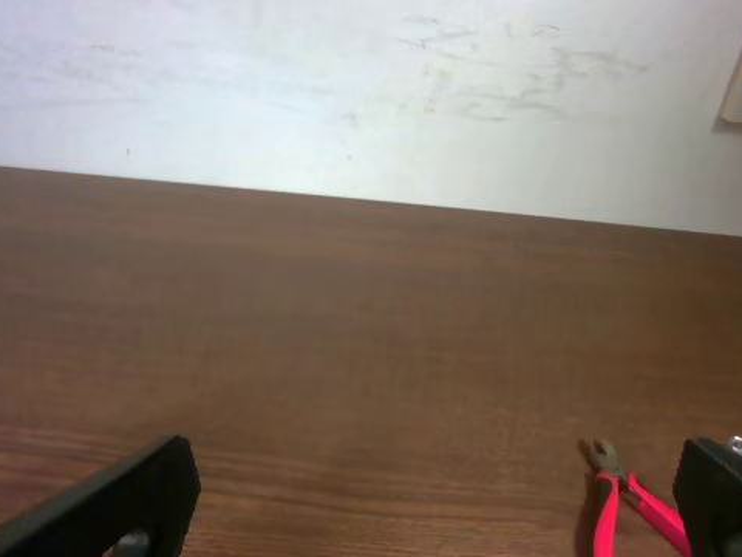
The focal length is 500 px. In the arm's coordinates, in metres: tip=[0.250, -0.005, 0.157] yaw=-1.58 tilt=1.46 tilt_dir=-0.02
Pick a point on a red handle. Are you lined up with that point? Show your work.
Red handle: at (657, 512)
Where the gripper would land if lowered vertically: below the picture
Error right in the picture: about 0.141 m
Error up in the picture: about 0.107 m
Picture right, in the arm's axes = (cos(yaw), sin(yaw)) = (cos(-1.58), sin(-1.58)) = (-0.009, -1.000)
Picture up, in the arm's axes = (-sin(yaw), cos(yaw)) = (1.000, -0.009)
Move = error right * picture right + error up * picture up = 0.141 * (-0.009, -1.000) + 0.107 * (1.000, -0.009) = (0.106, -0.142) m
Target = tip + move = (0.250, -0.005) + (0.106, -0.142) = (0.356, -0.147) m
Length of the move = sqrt(0.106^2 + (-0.142)^2) = 0.177 m
Lined up (within 0.02 m)? 0.177 >= 0.02, so no
